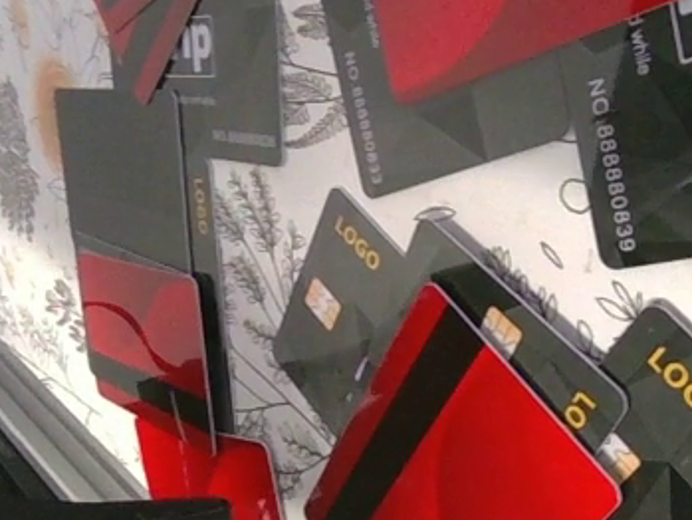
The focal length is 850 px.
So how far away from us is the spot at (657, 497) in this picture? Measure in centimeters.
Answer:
13.6 cm
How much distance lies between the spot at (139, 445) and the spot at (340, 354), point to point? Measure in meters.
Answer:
0.128 m
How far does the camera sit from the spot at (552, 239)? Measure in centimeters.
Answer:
14.7 cm
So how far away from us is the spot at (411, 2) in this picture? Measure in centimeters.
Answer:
16.2 cm
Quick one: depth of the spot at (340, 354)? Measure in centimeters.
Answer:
19.6 cm
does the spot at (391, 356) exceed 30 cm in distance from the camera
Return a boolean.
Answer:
false
